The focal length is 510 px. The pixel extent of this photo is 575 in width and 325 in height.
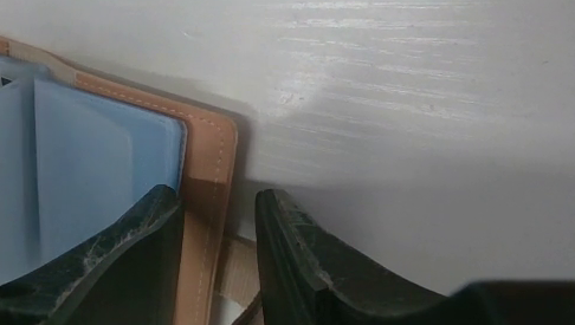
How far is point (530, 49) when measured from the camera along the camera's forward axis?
11.5cm

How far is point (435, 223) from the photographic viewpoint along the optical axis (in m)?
0.136

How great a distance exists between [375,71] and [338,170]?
29mm

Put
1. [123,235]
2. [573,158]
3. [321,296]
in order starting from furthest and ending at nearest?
[573,158] → [123,235] → [321,296]

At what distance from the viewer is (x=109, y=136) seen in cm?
15.4

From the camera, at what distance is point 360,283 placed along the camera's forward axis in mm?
81

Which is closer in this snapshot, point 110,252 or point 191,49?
point 110,252

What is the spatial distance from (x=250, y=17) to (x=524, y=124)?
7.2 centimetres

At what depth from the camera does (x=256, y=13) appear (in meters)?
0.137

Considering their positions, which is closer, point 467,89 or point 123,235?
point 123,235

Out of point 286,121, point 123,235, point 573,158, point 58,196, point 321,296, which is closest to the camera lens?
point 321,296

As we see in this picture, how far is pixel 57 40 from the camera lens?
0.168 m

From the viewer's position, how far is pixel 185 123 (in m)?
0.146

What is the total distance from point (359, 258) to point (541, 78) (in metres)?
0.060

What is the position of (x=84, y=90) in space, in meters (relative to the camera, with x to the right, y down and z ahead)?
(-0.067, -0.024, 0.160)

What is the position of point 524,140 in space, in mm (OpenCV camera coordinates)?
(53, -5, 122)

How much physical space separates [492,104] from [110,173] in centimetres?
11.1

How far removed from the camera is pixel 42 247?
0.601 ft

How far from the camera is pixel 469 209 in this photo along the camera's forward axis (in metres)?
0.131

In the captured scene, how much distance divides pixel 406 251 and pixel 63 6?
13.3 cm

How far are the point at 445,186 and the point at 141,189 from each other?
8.7cm

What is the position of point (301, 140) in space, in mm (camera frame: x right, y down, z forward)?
(3, -6, 144)

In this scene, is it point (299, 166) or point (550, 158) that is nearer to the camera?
point (550, 158)
